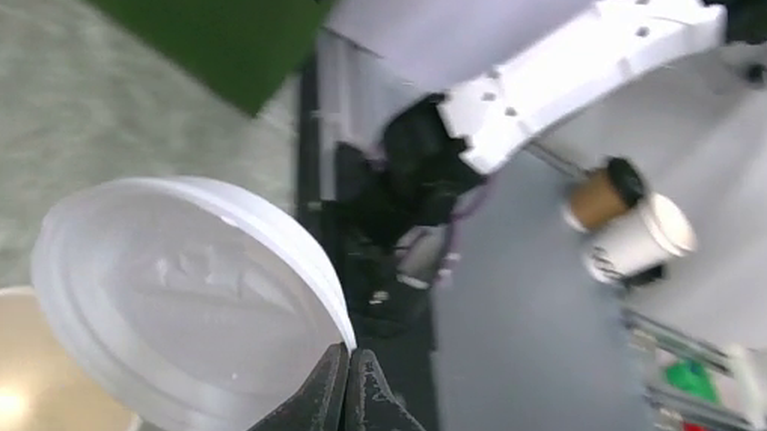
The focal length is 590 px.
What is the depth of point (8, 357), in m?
0.296
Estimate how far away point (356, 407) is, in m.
0.102
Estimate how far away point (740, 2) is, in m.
0.370
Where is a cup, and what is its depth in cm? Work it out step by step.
Location: (651, 235)
Edges: (624, 216), (649, 267)
Size in pixels = √((649 − 624)² + (267 − 216)²) = 57 px
Actual size ≈ 8.0 cm
Distance = focal length × actual size ÷ size in pixels = 590 × 8.0 ÷ 57 = 82.8 cm
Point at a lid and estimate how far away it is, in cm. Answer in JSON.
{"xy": [183, 288], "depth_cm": 15.9}
